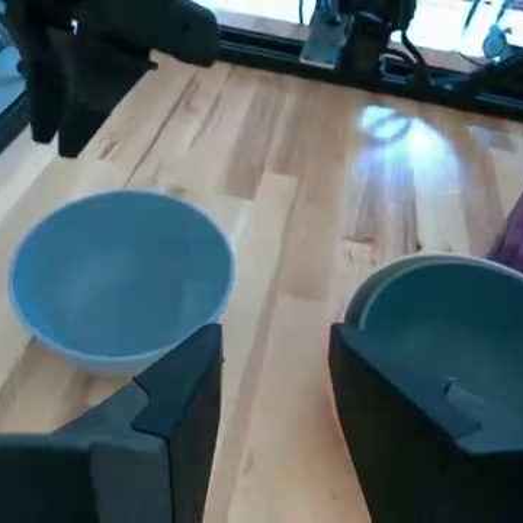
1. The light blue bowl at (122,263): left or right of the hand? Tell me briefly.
Hmm, left.
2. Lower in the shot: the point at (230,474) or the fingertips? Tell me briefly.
The point at (230,474) is lower in the shot.
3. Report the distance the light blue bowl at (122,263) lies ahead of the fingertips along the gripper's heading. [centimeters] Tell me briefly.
27.5 cm or so.
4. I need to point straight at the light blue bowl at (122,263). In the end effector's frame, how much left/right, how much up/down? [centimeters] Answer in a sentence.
Move the gripper 10.3 cm to the left and 7.7 cm down.
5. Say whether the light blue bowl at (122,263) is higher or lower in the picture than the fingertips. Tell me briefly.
In the picture, the light blue bowl at (122,263) appears higher than the fingertips.
